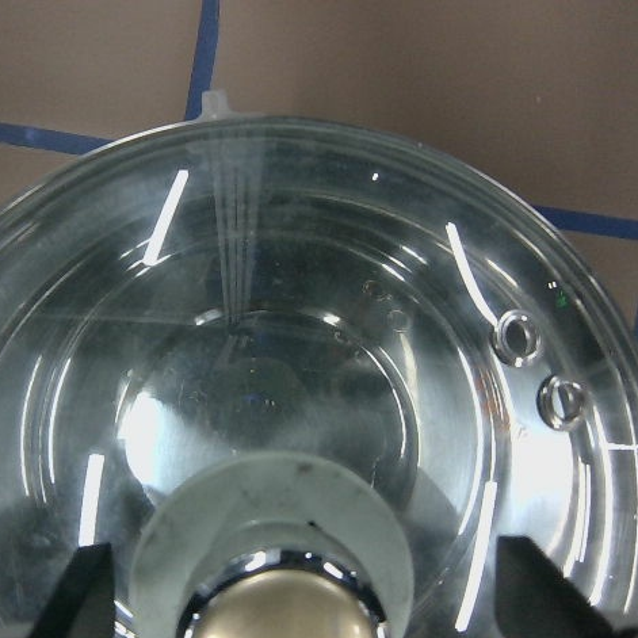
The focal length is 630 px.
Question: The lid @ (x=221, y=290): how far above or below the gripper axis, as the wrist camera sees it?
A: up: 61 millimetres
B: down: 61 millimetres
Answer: A

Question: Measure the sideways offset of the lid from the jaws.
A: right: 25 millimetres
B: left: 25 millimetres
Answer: B

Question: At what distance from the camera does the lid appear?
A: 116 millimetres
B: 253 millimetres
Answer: B

